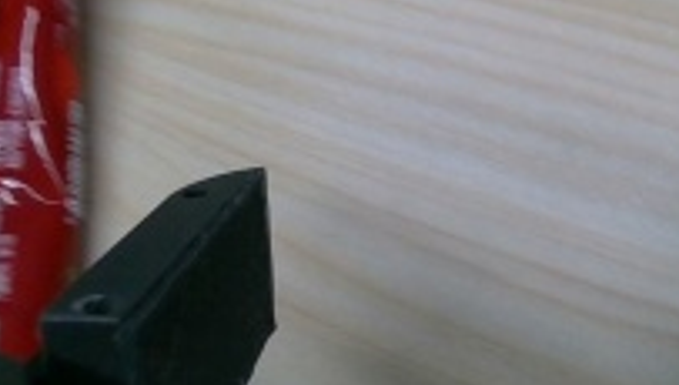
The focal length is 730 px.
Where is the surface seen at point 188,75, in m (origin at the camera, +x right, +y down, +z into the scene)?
(-0.029, -0.024, 0.152)

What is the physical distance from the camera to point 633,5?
5.38 inches

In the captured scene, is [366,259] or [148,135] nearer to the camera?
[366,259]

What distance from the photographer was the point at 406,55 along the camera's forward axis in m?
0.143

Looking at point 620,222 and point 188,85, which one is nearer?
point 620,222

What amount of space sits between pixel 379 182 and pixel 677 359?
0.194ft

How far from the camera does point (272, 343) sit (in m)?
0.126

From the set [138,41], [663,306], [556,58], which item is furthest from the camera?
[138,41]

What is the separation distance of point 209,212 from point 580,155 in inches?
2.83

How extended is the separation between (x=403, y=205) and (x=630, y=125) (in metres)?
0.044

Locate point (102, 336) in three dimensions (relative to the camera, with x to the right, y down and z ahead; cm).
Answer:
(-1.9, 1.2, 6.6)

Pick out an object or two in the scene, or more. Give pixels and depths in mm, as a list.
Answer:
- sachet [11, 172]: 136 mm

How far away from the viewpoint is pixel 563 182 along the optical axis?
12.5cm

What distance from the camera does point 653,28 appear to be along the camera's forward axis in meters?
0.134

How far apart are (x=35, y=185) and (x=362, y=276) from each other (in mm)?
58

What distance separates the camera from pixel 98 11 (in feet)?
0.539

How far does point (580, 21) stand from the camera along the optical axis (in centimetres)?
13.8

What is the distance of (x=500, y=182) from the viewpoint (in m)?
0.128
